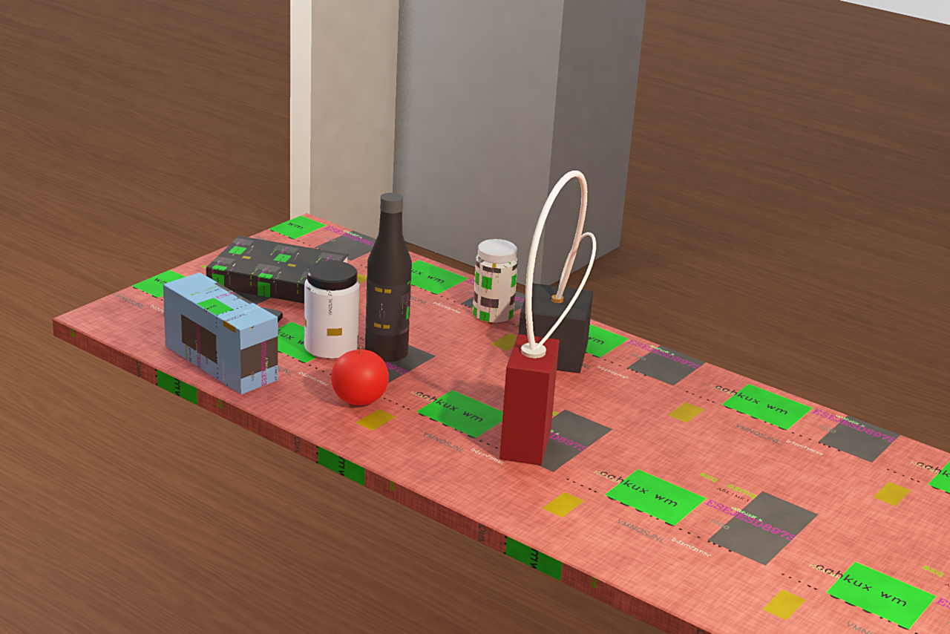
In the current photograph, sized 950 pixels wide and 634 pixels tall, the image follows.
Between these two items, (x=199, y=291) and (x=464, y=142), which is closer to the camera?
(x=199, y=291)

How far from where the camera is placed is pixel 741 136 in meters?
4.831

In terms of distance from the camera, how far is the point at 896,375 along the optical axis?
3469mm

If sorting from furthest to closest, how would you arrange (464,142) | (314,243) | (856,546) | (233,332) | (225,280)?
1. (464,142)
2. (314,243)
3. (225,280)
4. (233,332)
5. (856,546)

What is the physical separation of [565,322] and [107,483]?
3.951 ft

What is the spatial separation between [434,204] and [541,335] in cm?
180.7

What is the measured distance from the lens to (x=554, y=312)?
6.823 ft

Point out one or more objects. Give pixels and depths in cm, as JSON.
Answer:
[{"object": "box", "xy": [221, 332], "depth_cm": 199.5}, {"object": "jar", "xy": [495, 281], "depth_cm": 218.7}]

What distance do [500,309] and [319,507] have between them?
0.828m

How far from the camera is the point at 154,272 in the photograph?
12.222 feet

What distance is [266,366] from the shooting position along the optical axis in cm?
201.7

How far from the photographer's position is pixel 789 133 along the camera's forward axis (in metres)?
4.881

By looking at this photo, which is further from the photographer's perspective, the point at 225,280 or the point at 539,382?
the point at 225,280

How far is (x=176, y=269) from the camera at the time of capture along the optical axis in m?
2.328

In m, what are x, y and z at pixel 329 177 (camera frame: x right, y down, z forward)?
(-0.351, -0.337, 3.706)

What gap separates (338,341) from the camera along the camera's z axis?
2.084 meters

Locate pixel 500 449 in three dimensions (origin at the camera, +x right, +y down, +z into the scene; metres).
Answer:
(0.031, 0.163, 1.890)

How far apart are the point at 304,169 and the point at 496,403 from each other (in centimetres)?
174.8
